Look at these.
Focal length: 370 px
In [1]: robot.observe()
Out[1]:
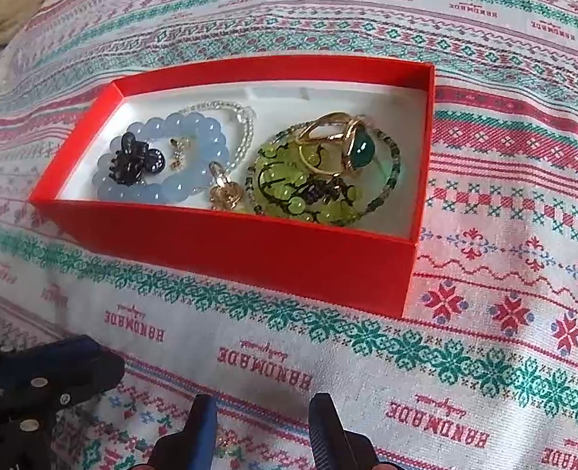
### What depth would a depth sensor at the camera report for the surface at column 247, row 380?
Estimated at 139 millimeters.

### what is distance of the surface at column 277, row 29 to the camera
Depth: 247 millimeters.

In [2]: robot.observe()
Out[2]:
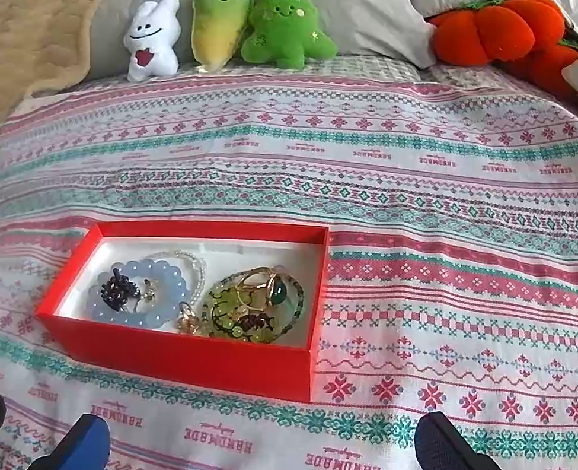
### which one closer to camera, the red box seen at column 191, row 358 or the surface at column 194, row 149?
The red box seen at column 191, row 358 is the nearer one.

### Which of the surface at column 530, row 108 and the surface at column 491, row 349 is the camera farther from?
The surface at column 530, row 108, I'd say.

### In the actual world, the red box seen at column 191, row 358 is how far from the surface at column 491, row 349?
194 millimeters or so.

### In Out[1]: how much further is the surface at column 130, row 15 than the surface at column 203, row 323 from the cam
212 millimeters behind.

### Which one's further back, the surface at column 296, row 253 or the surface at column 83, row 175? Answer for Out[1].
The surface at column 83, row 175 is farther.

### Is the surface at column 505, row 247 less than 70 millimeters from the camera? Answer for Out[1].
No.

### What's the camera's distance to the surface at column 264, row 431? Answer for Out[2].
About 184 millimeters from the camera.

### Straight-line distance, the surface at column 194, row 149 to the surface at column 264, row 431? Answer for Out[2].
Around 331 millimeters.

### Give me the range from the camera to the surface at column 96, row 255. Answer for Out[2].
Looks like 255 millimeters.

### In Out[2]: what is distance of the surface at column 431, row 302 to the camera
About 243 millimeters from the camera.

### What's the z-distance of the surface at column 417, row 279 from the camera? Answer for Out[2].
Looks like 259 millimeters.

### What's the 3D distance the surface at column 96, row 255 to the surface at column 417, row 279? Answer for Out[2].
It comes to 244 millimeters.

